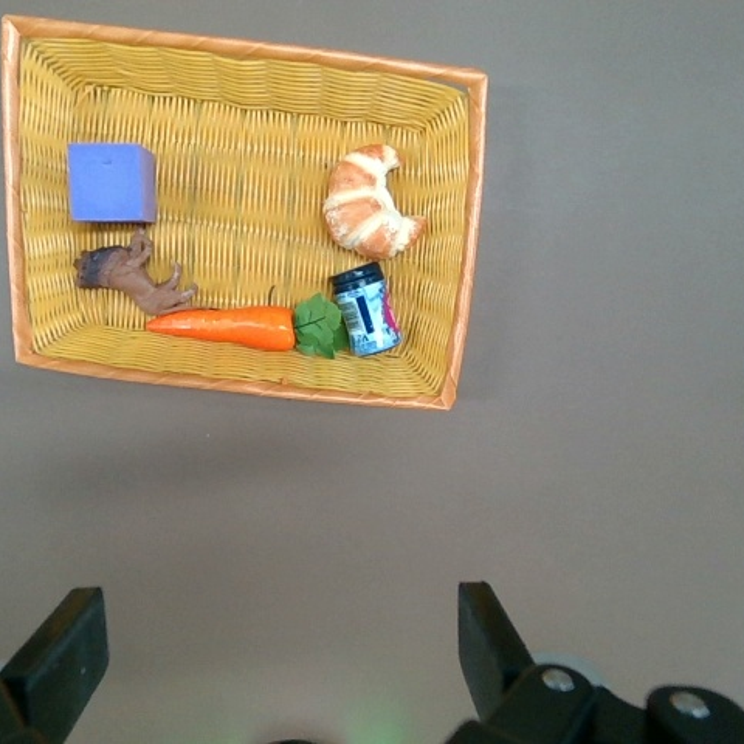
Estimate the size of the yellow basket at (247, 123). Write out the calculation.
True span: about 39.4 cm
Opposite edges: (7, 191), (477, 241)
Apparent span = sqrt((477 - 7)^2 + (241 - 191)^2) = 473 px
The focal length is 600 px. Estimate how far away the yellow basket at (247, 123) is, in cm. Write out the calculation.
Depth = focal length * true span / apparent span = 600 * 39.4 / 473 = 50.0 cm
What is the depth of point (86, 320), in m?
0.574
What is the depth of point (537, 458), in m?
0.606
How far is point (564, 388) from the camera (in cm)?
59.3
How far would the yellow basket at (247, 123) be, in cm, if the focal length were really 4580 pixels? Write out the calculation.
Depth = focal length * true span / apparent span = 4580 * 39.4 / 473 = 381.5 cm
